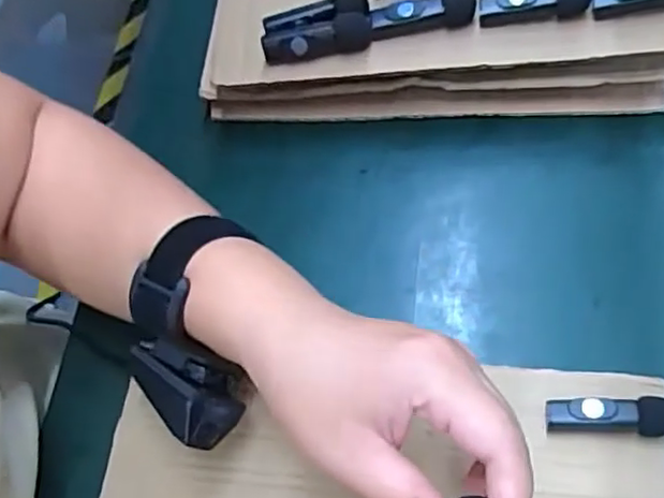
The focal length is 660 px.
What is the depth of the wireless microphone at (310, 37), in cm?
39.8
